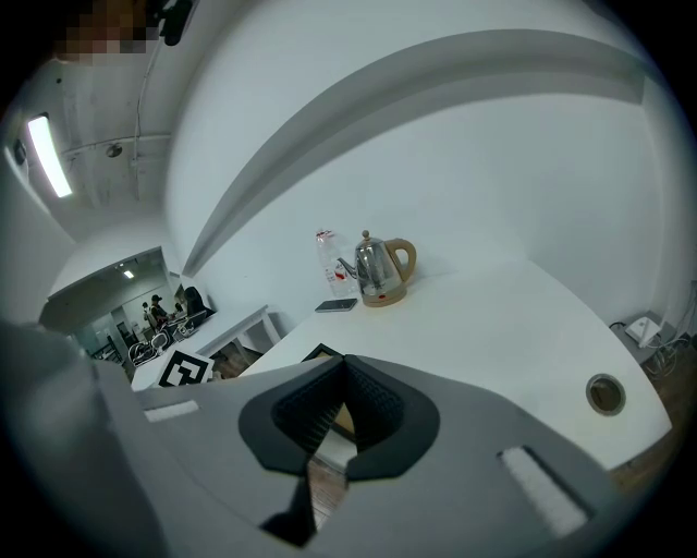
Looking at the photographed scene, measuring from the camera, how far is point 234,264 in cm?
121.8

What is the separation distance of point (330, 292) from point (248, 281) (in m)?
0.790

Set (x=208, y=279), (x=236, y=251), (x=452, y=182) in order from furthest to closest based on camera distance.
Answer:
(x=208, y=279) → (x=236, y=251) → (x=452, y=182)

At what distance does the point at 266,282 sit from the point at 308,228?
57.5cm

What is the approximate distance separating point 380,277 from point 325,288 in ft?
1.309

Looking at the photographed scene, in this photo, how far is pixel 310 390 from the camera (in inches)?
2.79

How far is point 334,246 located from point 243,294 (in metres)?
1.120

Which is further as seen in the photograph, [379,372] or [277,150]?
[277,150]

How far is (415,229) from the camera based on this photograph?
55.2cm

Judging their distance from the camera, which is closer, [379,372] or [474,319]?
[379,372]

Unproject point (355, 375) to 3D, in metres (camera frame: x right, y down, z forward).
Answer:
(0.004, 0.057, 0.086)

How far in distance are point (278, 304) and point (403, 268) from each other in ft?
2.985

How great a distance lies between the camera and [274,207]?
798 millimetres

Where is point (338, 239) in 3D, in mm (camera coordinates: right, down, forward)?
(-48, -163, 705)

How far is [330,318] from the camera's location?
56.0cm

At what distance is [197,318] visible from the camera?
119.4 cm

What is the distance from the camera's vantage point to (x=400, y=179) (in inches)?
20.02

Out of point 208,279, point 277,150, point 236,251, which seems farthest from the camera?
point 208,279

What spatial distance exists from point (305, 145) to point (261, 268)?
2.596 feet

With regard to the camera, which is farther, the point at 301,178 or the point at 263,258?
the point at 263,258

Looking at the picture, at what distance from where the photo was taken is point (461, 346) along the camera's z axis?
0.260 meters

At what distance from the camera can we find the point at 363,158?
531mm

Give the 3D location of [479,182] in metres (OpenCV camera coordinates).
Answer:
(0.413, -0.298, 0.399)
